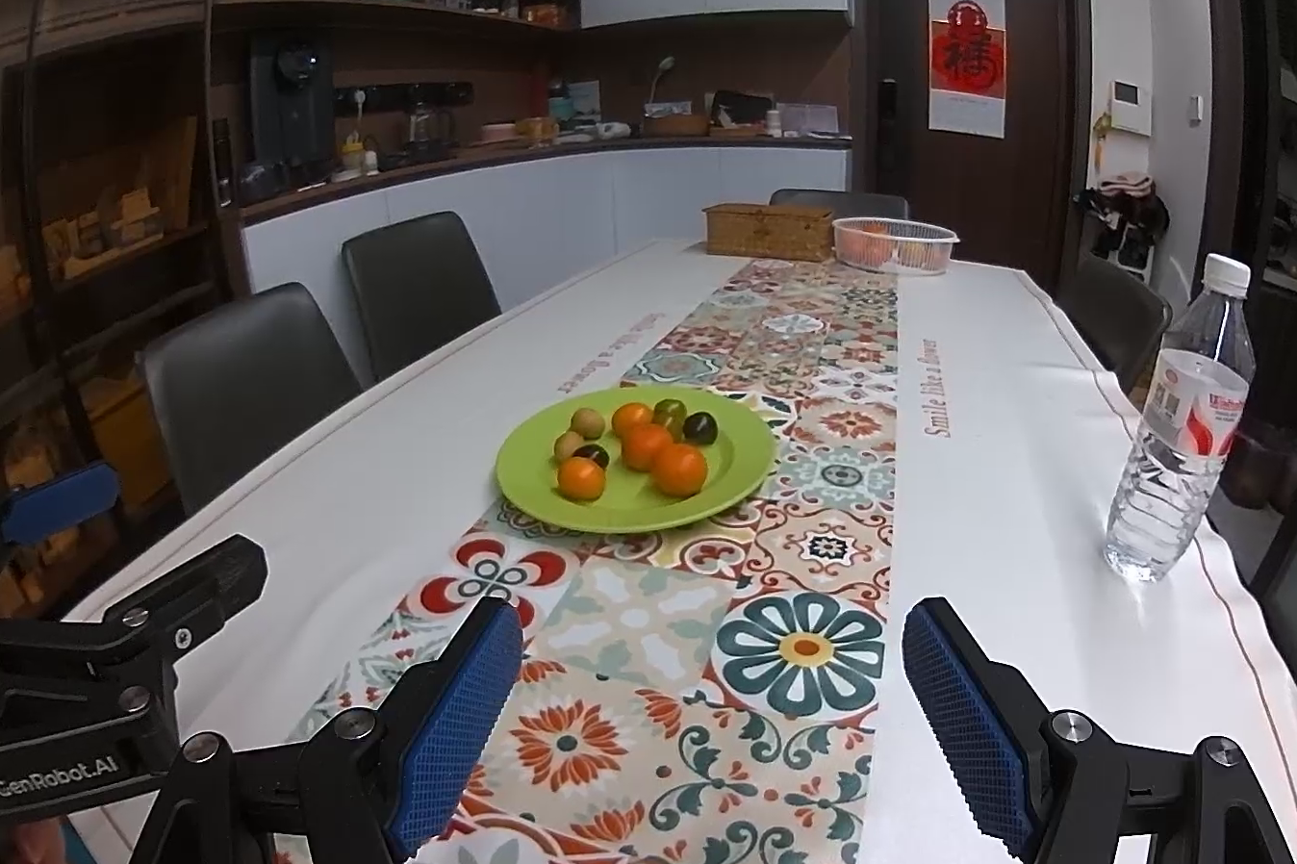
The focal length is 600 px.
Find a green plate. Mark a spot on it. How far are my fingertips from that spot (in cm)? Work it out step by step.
Where the fingertips would meet: at (718, 601), depth ≈ 12.9 cm
Green plate: at (744, 450), depth ≈ 46.5 cm
Forward = object depth - fingertip depth = 46.5 - 12.9 = 33.6 cm
Right of the fingertips ≈ 2.3 cm
Down from the fingertips ≈ -2.7 cm
Straight-line distance = √(forward² + right² + down²) = √(33.6² + 2.3² + (-2.7)²) = 33.8 cm
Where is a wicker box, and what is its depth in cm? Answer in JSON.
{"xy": [744, 229], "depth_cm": 116.2}
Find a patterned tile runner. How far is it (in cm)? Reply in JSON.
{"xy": [648, 851], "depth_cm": 20.3}
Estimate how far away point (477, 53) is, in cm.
174.1
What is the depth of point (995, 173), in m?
2.116
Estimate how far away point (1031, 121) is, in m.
1.957
